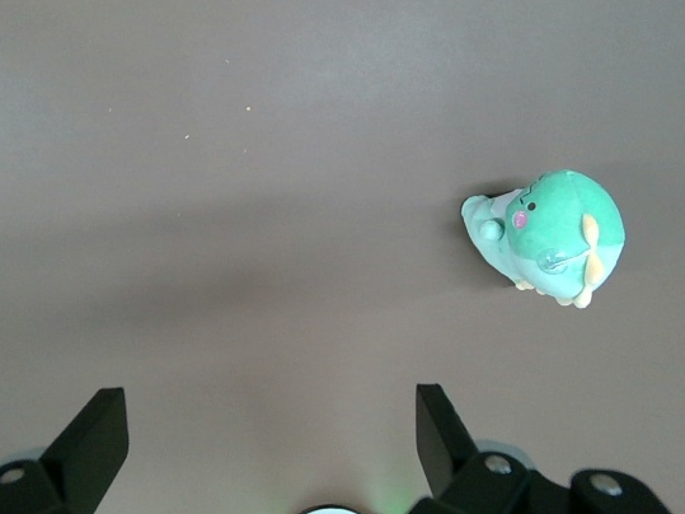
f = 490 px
Input: How much lateral travel brings the tool tip in line with the green plush dinosaur at (549, 237)? A rough figure will do. Say it as you would aloud.
Output: nine inches to the right
Input: Estimate depth: the green plush dinosaur at (549, 237). A rough figure will do. Say it as you would aloud.
Output: eighteen inches
